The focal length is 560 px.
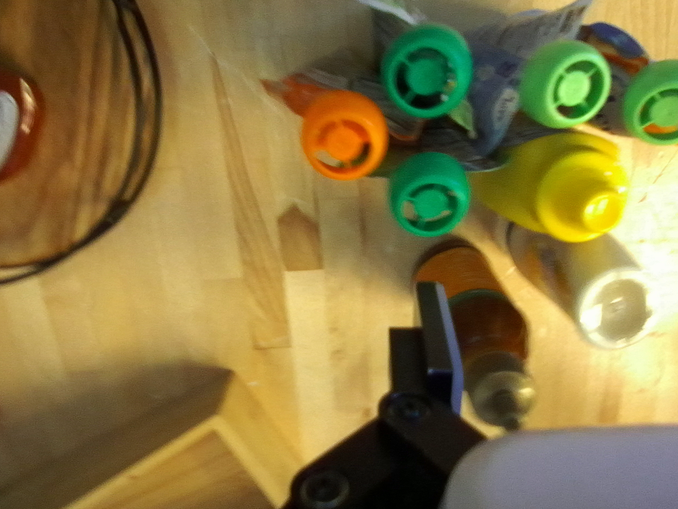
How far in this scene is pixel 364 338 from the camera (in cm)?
41.4

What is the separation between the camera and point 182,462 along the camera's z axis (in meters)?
0.443

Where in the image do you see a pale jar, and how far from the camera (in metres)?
(597, 286), 0.249 metres

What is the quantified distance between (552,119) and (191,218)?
0.252 m

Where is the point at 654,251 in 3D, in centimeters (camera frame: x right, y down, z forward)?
(22.4, -0.2, 38.6)

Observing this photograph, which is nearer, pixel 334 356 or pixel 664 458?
pixel 664 458

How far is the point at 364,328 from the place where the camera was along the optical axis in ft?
1.347

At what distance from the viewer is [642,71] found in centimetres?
21.6

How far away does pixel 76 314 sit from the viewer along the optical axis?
0.410 m

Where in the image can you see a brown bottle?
(476,313)

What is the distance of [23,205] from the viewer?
0.356 meters

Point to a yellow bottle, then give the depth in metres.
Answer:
[572,191], 0.229 metres

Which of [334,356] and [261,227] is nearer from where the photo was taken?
[261,227]

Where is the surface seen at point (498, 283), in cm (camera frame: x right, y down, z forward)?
(9.2, 1.7, 31.9)

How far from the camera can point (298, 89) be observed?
0.782 feet

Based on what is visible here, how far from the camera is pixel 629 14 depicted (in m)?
0.335

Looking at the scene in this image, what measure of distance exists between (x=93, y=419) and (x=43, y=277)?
120 mm

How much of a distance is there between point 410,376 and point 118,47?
0.286 meters

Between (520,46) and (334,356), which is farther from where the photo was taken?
(334,356)

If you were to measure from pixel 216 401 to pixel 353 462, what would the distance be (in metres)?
0.312
